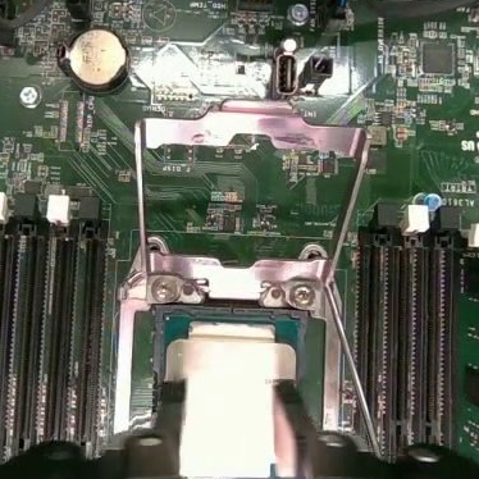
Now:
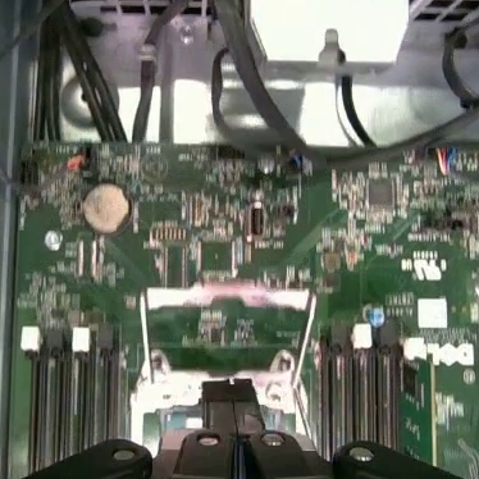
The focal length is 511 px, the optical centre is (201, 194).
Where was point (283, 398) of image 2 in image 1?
[311, 300]
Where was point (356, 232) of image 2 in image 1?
[407, 103]
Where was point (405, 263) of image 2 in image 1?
[466, 143]
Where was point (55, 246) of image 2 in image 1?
[33, 104]
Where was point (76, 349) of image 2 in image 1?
[52, 220]
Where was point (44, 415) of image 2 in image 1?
[9, 311]
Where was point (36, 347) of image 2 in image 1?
[1, 217]
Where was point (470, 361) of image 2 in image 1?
out of view
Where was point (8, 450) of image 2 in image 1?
out of view
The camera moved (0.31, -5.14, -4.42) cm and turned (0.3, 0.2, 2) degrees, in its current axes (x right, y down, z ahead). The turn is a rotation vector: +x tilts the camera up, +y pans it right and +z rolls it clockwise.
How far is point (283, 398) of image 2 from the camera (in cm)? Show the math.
In image 1: (311, 300)
Lens distortion: small
Corrected for the turn = (311, 300) rotated by (-0.3, -0.2, -2) degrees = (313, 299)
Shift in y = 299 − 398 = -99 px
Pixels from centre = 299 − 194 = 105 px
Depth = (focal length × move down − pixels from centre × move ahead) ÷ shift = (511 × (-5.14) − 105 × (-4.42)) ÷ (-99) = (-2626.54 − (-464.1)) ÷ (-99) = -2162.44 ÷ (-99) = 21.8 cm
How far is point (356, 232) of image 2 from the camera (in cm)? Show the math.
In image 1: (407, 103)
Lens distortion: small
Corrected for the turn = (407, 103) rotated by (-0.3, -0.2, -2) degrees = (401, 99)
Shift in y = 99 − 232 = -133 px
Pixels from centre = 99 − 194 = -95 px
Depth = (focal length × move down − pixels from centre × move ahead) ÷ shift = (511 × (-5.14) − (-95) × (-4.42)) ÷ (-133) = (-2626.54 − 419.9) ÷ (-133) = -3046.44 ÷ (-133) = 22.9 cm
